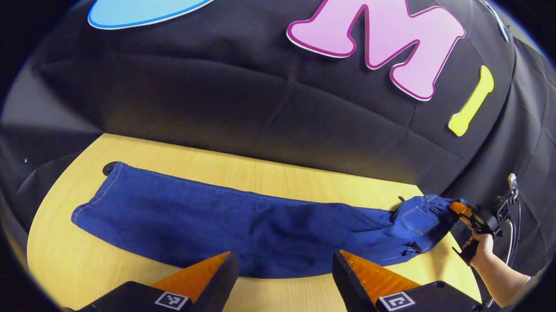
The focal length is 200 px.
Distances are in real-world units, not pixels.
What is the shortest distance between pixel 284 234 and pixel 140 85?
1.243 feet

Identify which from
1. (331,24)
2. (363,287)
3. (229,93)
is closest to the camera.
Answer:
(363,287)

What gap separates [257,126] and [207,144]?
11.7 cm

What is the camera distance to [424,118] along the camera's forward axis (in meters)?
0.369

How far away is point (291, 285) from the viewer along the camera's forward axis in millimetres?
214

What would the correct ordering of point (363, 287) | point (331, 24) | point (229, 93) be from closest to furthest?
point (363, 287)
point (331, 24)
point (229, 93)

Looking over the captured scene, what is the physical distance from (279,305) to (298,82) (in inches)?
15.02

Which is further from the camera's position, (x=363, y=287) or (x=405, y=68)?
(x=405, y=68)

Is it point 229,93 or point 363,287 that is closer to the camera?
point 363,287

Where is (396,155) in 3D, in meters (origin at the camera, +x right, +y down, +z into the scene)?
(0.322, -0.007, 0.463)

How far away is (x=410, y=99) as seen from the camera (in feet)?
1.081

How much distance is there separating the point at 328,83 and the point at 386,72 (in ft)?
0.373

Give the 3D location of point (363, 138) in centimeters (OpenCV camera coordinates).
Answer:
(19.3, -4.7, 41.3)

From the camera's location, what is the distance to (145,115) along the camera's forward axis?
1.033ft

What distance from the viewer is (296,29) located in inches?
8.91

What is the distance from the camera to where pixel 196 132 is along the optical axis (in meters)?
0.366

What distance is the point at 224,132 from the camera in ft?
1.228

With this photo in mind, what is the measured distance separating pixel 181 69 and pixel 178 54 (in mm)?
31

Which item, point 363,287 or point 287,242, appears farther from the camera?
point 287,242

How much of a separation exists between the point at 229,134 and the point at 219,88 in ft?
0.368

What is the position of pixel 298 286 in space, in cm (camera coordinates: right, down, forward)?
(2.6, 20.5, 21.5)

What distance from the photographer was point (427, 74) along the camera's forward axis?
0.278 meters

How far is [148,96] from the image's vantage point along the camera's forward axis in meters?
0.286
